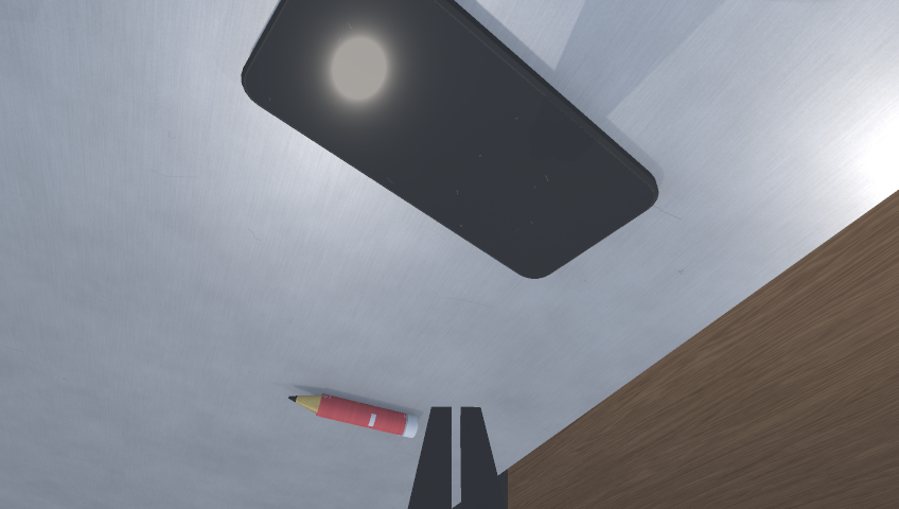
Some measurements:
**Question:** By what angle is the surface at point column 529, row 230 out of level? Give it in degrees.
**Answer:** 0

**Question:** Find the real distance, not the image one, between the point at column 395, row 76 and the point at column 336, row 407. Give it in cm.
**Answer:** 23.2

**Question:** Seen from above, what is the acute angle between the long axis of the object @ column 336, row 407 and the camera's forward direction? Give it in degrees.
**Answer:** 75

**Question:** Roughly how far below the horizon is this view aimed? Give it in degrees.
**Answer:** 44

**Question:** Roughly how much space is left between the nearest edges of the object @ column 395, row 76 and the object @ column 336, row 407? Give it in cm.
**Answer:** 15.7

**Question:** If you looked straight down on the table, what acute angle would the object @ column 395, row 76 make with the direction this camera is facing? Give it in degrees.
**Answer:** 55

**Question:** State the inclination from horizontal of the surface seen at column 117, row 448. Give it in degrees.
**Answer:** 0

